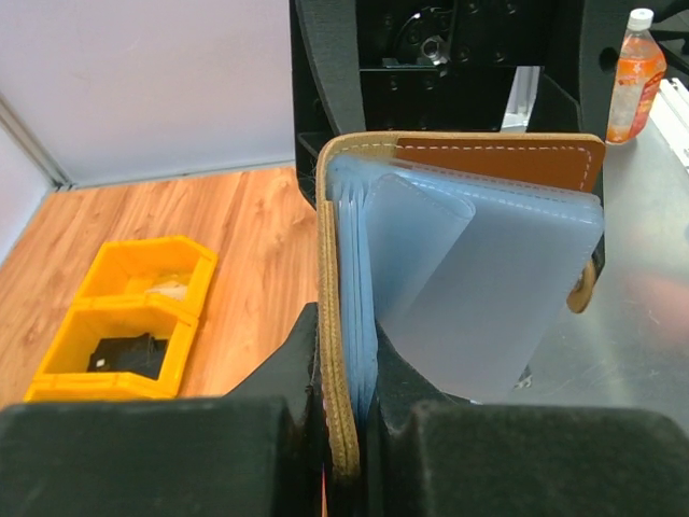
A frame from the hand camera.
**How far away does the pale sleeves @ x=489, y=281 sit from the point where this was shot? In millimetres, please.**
It's about 127 mm away.

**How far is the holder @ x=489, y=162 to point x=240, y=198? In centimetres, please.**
Around 80 cm.

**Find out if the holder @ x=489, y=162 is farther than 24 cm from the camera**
No

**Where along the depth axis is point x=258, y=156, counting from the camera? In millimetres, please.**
Around 1013 mm.

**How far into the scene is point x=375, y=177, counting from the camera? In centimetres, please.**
It's about 11 cm away.

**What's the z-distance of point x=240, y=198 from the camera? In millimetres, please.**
881 mm.

